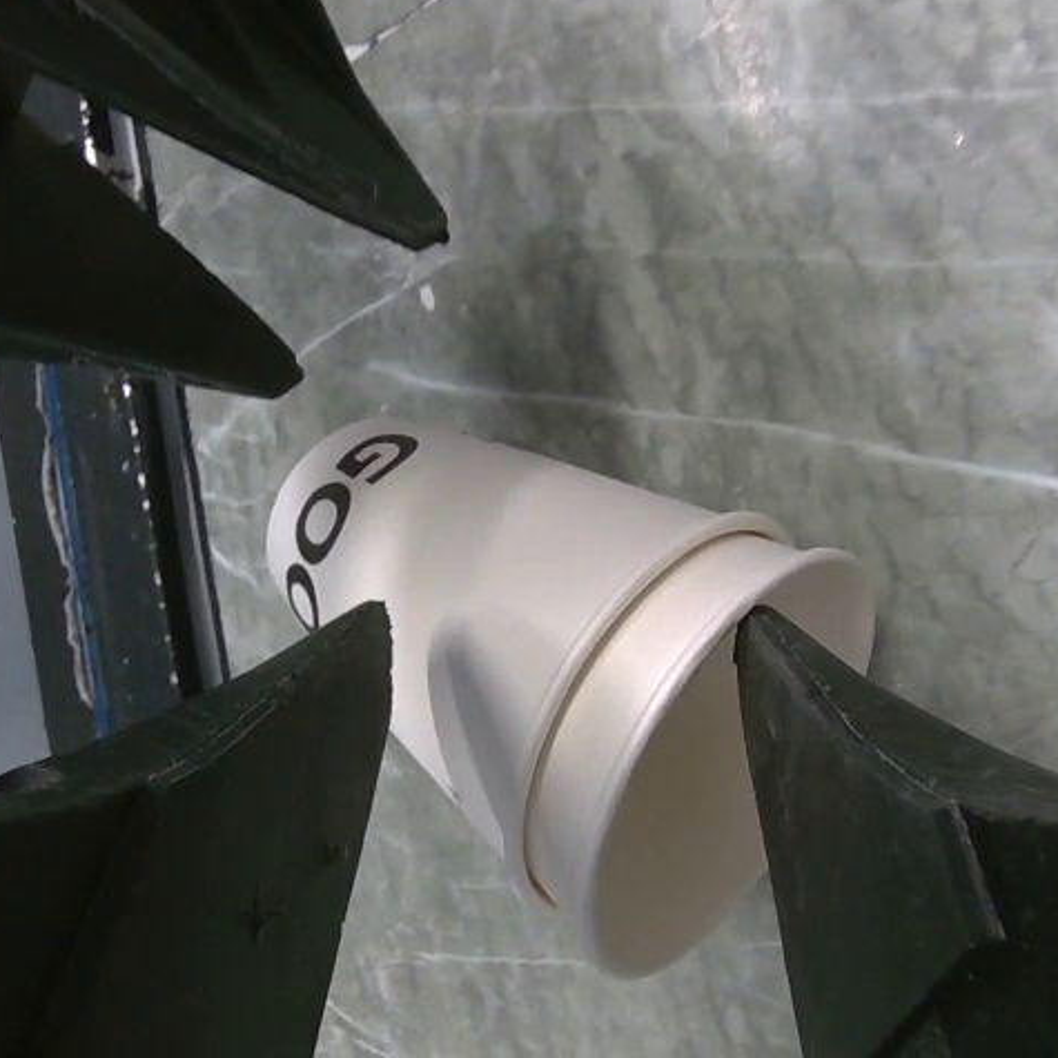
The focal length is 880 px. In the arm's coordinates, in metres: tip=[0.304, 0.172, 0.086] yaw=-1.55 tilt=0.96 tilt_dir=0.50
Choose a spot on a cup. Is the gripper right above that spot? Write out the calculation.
Cup: at (533, 635)
Going straight down, the gripper lands at: (562, 627)
Offset right in the picture ≈ -0.001 m
Offset up in the picture ≈ -0.001 m
Picture right, in the arm's axes = (cos(yaw), sin(yaw)) = (cos(-1.55), sin(-1.55)) = (0.021, -1.000)
Picture up, in the arm's axes = (-sin(yaw), cos(yaw)) = (1.000, 0.021)
Move = offset right * picture right + offset up * picture up = -0.001 * (0.021, -1.000) + (-0.001) * (1.000, 0.021) = (-0.001, 0.001) m
Target = tip + move = (0.304, 0.172) + (-0.001, 0.001) = (0.303, 0.173) m
Length of the move = sqrt((-0.001)^2 + 0.001^2) = 0.001 m
Lined up (within 0.02 m)? 0.001 < 0.02, so yes
